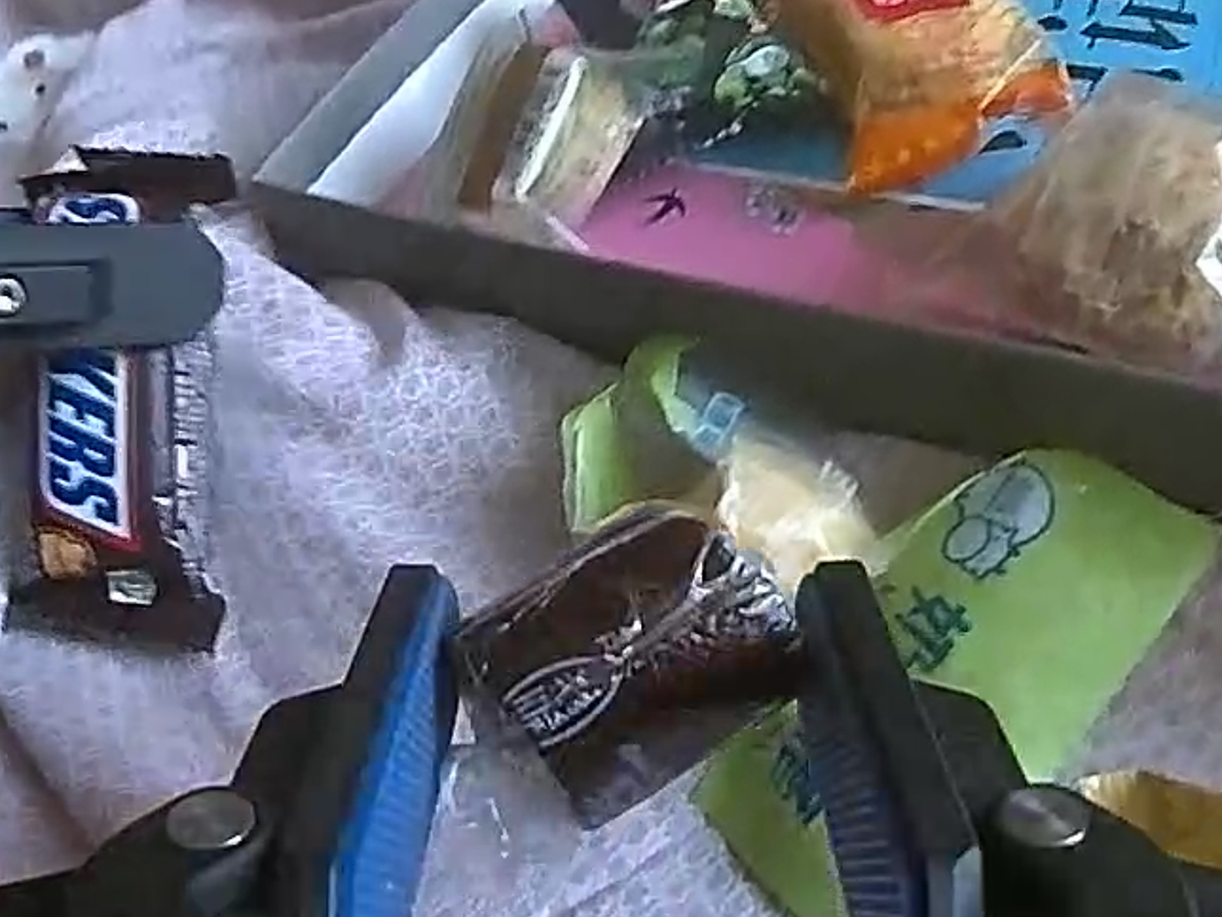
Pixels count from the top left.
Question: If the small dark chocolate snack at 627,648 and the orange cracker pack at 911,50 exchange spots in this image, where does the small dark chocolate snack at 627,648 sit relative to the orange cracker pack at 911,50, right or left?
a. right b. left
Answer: a. right

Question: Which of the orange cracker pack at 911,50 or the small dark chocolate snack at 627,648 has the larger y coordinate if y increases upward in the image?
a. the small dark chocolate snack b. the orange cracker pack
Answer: b. the orange cracker pack

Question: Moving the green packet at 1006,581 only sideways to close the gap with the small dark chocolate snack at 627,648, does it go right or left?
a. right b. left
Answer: b. left

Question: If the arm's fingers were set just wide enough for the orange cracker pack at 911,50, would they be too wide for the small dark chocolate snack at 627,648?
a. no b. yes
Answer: b. yes

